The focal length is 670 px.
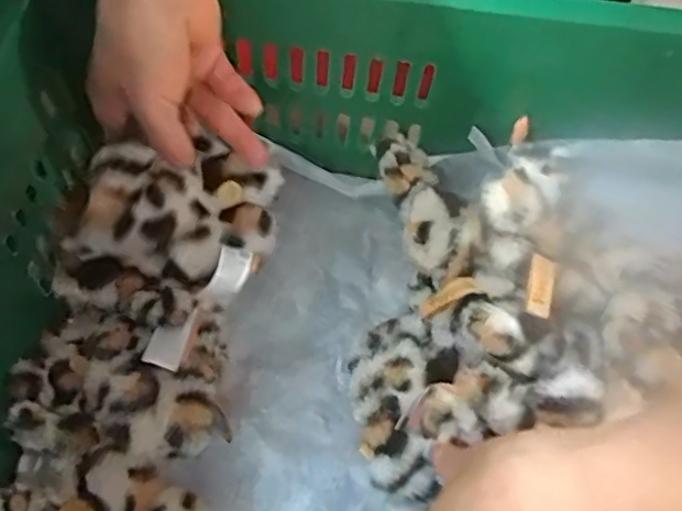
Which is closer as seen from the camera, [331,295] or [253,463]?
[253,463]

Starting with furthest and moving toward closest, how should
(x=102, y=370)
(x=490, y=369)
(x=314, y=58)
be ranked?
(x=314, y=58) > (x=102, y=370) > (x=490, y=369)

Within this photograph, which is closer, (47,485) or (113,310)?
(47,485)

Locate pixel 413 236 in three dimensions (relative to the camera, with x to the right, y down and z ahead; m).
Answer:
(0.038, -0.010, 0.359)

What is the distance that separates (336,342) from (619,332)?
157mm

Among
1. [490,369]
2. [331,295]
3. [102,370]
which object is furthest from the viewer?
[331,295]

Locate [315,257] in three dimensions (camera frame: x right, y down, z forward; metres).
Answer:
(-0.016, 0.002, 0.419)

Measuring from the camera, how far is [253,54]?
1.238 feet

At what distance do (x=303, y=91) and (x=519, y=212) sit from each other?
15.0cm

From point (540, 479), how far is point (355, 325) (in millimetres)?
196

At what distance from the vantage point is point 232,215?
38.8cm

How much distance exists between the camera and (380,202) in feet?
1.475

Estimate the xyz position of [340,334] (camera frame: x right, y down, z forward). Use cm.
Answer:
(0.0, 4.7, 39.8)

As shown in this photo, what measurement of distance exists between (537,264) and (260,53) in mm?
188

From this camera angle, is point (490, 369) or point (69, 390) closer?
point (490, 369)

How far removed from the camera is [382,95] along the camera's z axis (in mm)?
390

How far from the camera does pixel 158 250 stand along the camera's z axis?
0.371 metres

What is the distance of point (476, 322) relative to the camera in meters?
0.322

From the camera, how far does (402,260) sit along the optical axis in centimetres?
43.5

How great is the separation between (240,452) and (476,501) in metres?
0.163

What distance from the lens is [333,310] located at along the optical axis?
411 millimetres

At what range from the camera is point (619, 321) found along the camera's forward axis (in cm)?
31.0

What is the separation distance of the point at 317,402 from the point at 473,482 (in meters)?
0.149
